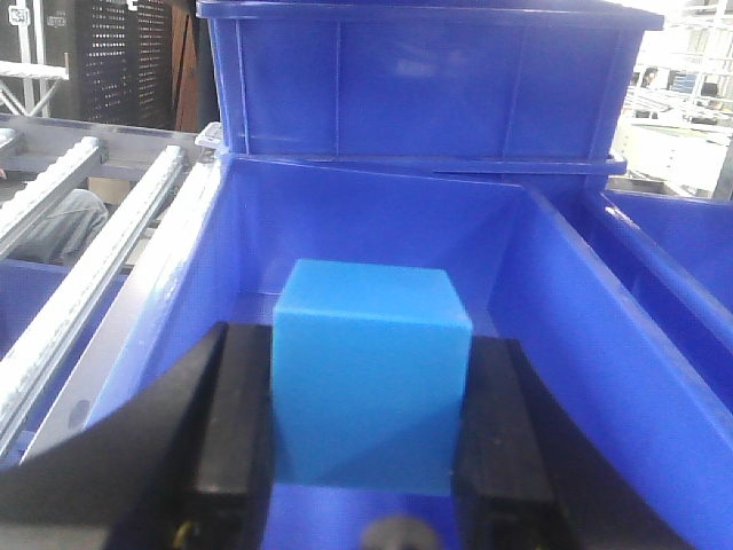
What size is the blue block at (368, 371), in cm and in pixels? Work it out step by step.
Real size ≈ 4.5 cm
Edges: (360, 487), (377, 264)
Size in the image = sqrt((377 - 360)^2 + (487 - 264)^2) = 224 px
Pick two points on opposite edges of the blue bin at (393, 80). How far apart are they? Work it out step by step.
Real size ≈ 42.3 cm
Edges: (218, 80), (628, 80)
Size in the image = 628 - 218 = 410 px
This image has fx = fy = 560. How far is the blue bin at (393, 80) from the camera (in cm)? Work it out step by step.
Depth = focal length * real size / size in the image = 560 * 42.3 / 410 = 57.8 cm
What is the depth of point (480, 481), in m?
0.078
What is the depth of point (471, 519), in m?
0.081
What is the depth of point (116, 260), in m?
0.737
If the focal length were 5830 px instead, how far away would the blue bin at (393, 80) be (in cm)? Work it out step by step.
Depth = focal length * real size / size in the image = 5830 * 42.3 / 410 = 601.5 cm
